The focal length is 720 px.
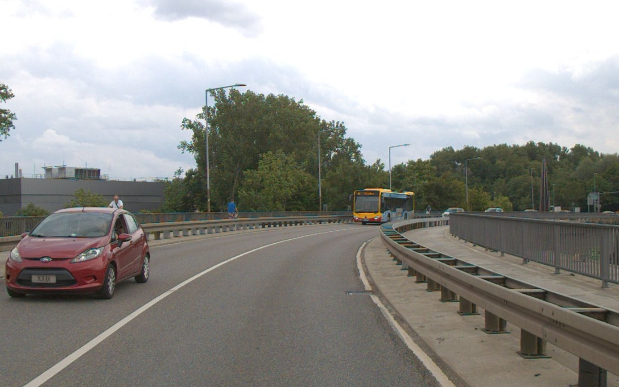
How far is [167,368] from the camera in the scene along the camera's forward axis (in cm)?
659

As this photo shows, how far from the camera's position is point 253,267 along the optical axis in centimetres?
1745

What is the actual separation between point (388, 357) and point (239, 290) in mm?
5687

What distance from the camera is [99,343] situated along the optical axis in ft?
25.0

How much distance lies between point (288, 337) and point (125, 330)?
1.95 metres

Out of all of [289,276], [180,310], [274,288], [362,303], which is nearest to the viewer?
[180,310]

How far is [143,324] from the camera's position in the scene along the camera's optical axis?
900 centimetres

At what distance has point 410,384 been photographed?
20.5 ft

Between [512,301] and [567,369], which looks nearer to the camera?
[567,369]

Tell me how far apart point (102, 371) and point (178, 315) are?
3383mm

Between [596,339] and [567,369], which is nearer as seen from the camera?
[596,339]

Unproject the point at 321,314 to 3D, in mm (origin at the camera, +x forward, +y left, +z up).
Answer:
(10123, -163, -1618)

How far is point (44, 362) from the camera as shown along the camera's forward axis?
661 centimetres

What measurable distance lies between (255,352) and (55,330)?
2.71 metres

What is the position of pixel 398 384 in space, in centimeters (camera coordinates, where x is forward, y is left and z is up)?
(623, -76, -157)

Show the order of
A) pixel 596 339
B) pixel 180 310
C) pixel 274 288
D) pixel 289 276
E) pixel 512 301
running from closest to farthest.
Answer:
pixel 596 339 → pixel 512 301 → pixel 180 310 → pixel 274 288 → pixel 289 276

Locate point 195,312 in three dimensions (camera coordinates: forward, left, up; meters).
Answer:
(10.06, 1.61, -1.60)

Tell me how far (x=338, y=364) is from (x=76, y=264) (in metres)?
6.23

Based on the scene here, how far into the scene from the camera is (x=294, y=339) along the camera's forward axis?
8315 mm

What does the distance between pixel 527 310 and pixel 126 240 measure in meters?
7.80

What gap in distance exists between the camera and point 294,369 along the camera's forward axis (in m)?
6.68

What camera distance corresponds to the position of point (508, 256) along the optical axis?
1837 centimetres
